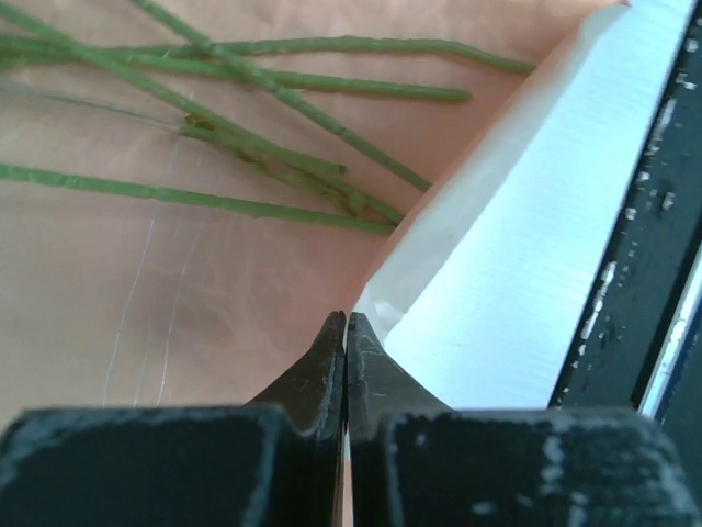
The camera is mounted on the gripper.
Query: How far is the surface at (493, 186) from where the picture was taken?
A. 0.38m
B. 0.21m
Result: B
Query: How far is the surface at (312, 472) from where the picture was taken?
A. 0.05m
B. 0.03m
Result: A
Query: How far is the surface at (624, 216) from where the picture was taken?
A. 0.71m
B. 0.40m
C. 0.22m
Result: C
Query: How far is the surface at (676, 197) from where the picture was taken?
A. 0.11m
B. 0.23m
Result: B
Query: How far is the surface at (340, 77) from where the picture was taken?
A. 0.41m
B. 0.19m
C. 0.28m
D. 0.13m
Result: B
